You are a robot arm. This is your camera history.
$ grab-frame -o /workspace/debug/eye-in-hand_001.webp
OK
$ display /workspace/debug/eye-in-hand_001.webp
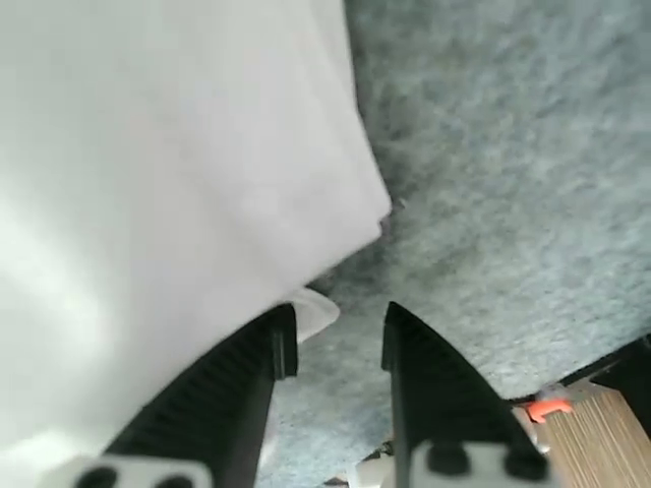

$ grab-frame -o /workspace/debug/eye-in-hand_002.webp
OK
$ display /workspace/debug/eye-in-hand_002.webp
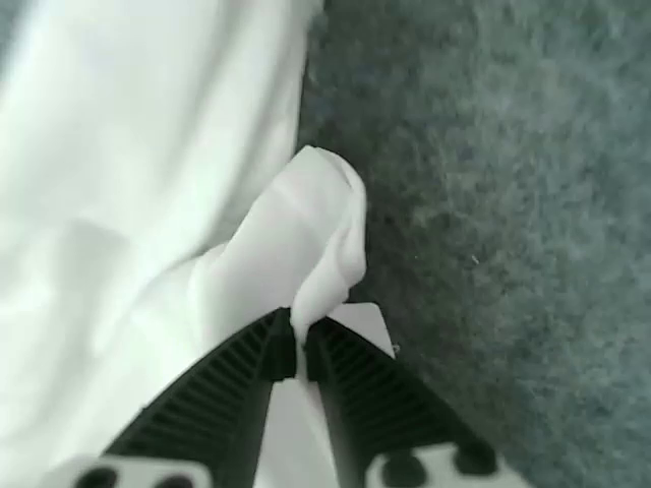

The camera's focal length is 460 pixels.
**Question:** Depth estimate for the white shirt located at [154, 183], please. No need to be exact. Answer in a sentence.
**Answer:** Its depth is about 0.17 m.

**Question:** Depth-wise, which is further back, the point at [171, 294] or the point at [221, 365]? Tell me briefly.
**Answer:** The point at [171, 294], by depth.

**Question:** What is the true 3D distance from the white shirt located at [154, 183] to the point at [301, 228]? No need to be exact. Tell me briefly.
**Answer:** Straight line: 0.06 m.

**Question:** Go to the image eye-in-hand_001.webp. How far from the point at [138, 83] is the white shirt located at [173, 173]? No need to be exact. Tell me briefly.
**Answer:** roughly 0.02 m

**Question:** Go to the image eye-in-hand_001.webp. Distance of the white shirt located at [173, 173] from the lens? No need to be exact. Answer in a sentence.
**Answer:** I'd estimate 0.09 m.

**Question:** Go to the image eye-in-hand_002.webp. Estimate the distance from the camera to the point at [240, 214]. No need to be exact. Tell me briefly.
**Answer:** Maybe 0.16 m.

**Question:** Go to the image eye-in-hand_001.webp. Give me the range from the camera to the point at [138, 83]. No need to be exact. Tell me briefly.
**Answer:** Roughly 0.07 m from the viewpoint.

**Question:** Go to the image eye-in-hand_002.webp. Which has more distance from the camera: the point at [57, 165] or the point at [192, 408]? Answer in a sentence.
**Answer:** I think the point at [57, 165].

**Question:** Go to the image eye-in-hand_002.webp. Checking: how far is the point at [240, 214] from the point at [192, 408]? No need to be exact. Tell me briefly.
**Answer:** Somewhere around 0.08 m.

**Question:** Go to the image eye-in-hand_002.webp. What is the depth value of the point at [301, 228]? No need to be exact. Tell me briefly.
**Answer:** Somewhere near 0.15 m.

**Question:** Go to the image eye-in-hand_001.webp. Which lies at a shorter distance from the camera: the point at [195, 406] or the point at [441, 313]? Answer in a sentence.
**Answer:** That's the point at [195, 406].

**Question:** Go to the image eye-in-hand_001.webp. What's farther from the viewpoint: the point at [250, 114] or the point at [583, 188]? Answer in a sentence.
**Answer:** The point at [583, 188] is farther.

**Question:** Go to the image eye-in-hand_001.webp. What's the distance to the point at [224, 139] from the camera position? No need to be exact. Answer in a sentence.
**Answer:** The depth is 0.08 m.

